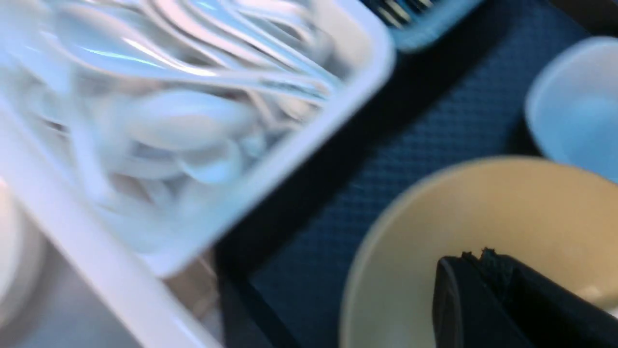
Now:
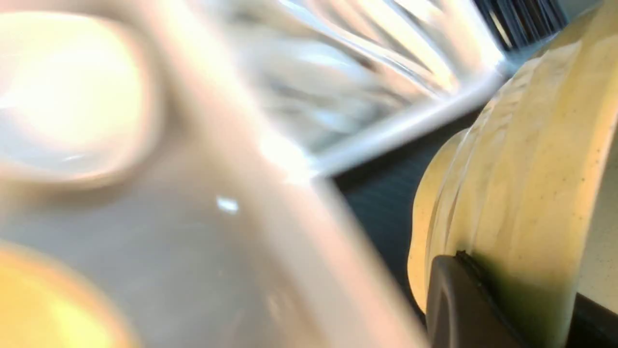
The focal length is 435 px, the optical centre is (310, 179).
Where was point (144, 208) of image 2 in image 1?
[42, 332]
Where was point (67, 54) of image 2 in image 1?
out of view
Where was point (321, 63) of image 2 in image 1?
[158, 110]
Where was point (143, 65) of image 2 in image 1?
out of view
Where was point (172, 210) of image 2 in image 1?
[73, 326]
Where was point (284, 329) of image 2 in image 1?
out of view
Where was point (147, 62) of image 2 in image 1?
out of view
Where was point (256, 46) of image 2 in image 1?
[76, 119]
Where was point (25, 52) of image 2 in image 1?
out of view
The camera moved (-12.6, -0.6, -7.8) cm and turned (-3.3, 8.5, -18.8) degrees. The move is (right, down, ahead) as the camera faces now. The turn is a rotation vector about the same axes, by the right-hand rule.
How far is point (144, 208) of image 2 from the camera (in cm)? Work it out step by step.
Match in image 1: (42, 332)
Lens distortion: small
Corrected for the turn = (42, 332) rotated by (3.3, -8.5, 18.8) degrees = (-88, 206)
Disparity in x = -88 − 144 = -232 px
Pixels from centre = -88 − 310 = -398 px
Depth = (focal length × move right − pixels from centre × move ahead) / disparity = (435 × (-12.6) − (-398) × (-7.8)) / (-232) = (-5481 − 3104.4) / (-232) = -8585.4 / (-232) = 37.0 cm
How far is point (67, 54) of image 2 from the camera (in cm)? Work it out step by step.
Match in image 1: out of view, so can't triangulate
Estimated depth ≈ 33.7 cm
